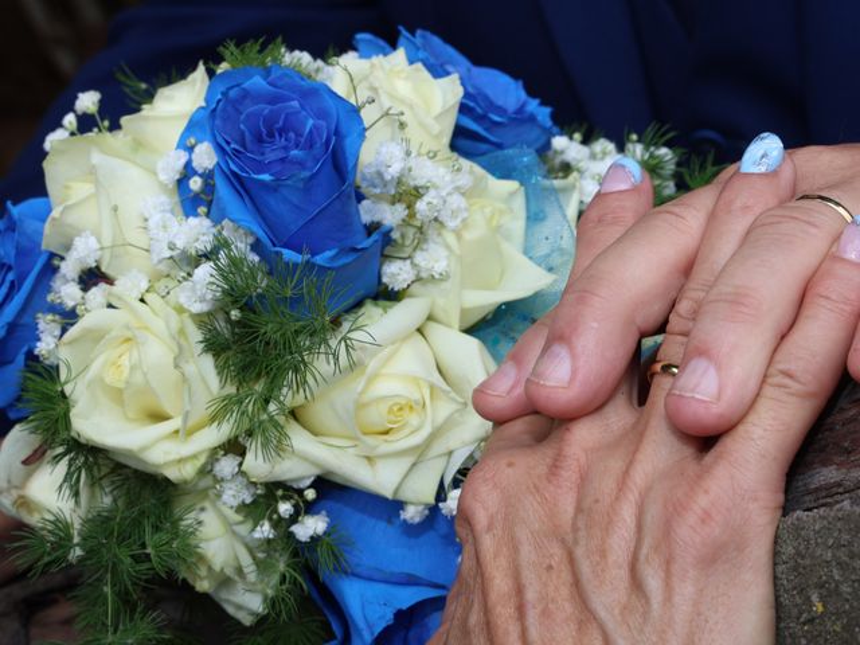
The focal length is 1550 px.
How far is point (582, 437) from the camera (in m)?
0.368
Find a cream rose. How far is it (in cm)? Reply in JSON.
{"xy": [389, 409], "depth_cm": 39.1}
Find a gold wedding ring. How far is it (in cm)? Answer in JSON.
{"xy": [831, 204], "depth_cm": 36.2}
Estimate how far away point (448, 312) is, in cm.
40.8
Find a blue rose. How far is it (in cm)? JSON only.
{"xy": [289, 174], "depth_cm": 37.9}
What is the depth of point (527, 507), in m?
0.364
